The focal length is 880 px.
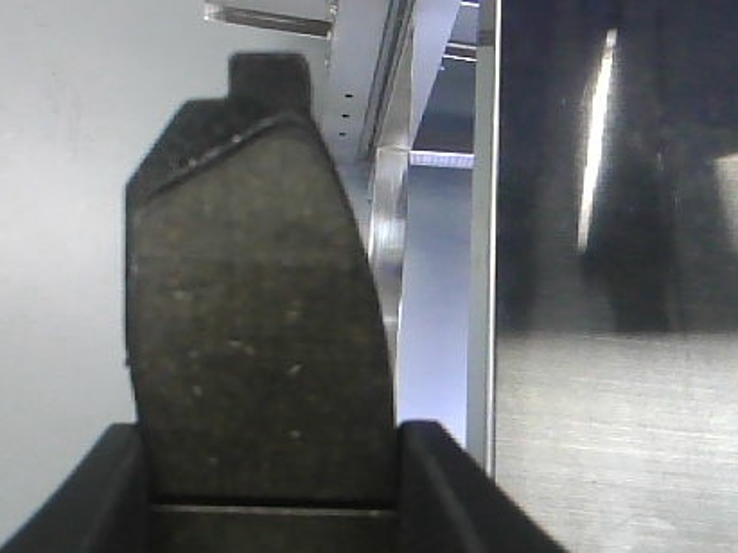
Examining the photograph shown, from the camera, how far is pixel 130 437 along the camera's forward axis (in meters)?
0.11

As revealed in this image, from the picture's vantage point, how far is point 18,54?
1172mm

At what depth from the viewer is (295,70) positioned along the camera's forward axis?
0.13 m

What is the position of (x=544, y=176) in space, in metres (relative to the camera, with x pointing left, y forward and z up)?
(-0.066, 0.347, 0.038)

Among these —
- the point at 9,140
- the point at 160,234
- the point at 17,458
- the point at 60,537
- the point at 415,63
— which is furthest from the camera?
the point at 9,140

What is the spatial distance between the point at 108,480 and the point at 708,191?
30.5 centimetres

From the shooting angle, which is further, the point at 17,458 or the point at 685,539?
the point at 17,458

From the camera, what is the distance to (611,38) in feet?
1.21

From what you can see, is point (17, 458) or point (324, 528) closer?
point (324, 528)

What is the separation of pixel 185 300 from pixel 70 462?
102.8cm

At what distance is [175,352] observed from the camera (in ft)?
0.37

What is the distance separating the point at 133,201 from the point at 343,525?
52 millimetres

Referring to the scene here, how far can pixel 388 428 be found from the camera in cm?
11.9

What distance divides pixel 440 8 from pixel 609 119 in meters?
0.41

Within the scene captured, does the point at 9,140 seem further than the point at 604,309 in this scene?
Yes

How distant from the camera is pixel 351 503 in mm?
120

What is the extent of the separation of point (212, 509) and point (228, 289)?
1.15 inches

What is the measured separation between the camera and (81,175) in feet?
3.73

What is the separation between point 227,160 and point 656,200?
267 mm

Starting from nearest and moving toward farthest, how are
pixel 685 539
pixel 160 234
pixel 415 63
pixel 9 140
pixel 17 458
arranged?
pixel 160 234, pixel 685 539, pixel 415 63, pixel 17 458, pixel 9 140

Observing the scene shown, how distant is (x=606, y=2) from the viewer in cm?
37.2

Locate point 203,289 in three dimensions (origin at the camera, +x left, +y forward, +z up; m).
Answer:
(0.022, 0.115, -0.002)

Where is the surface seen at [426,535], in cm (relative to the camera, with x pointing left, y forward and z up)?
(-0.6, 10.4, -3.0)
